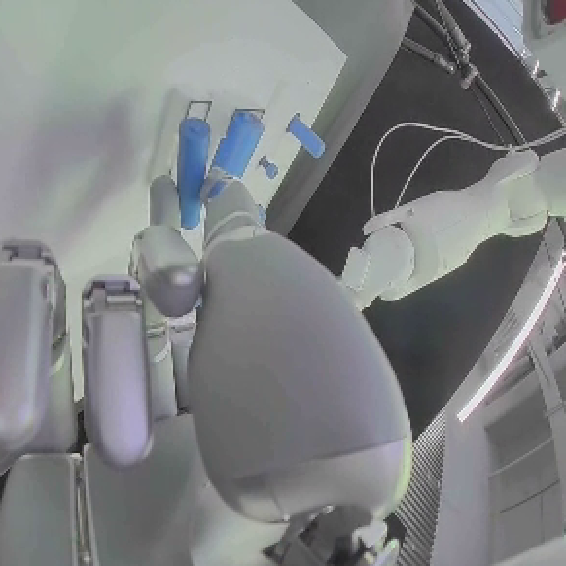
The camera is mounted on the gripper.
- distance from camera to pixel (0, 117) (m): 0.05
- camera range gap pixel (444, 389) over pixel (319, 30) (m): 0.83
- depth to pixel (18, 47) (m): 0.04
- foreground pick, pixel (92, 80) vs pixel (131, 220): pixel (92, 80)
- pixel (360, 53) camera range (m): 0.34
